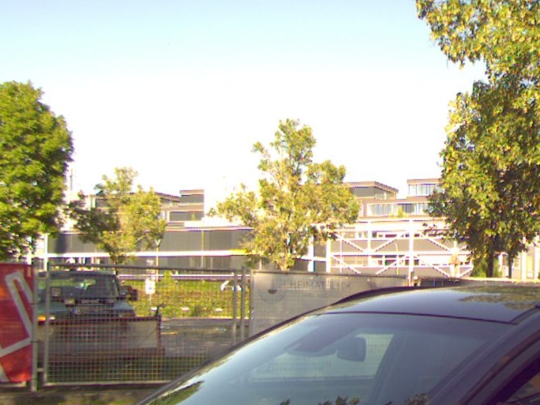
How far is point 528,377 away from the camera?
3.58 metres

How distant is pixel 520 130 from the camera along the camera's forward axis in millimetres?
15988

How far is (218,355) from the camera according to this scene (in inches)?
110

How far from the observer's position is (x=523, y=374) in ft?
11.3

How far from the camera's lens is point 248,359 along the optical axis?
8.29 feet

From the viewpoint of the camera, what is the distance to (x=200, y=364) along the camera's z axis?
9.23 feet

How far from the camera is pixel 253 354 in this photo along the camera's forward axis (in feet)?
8.27
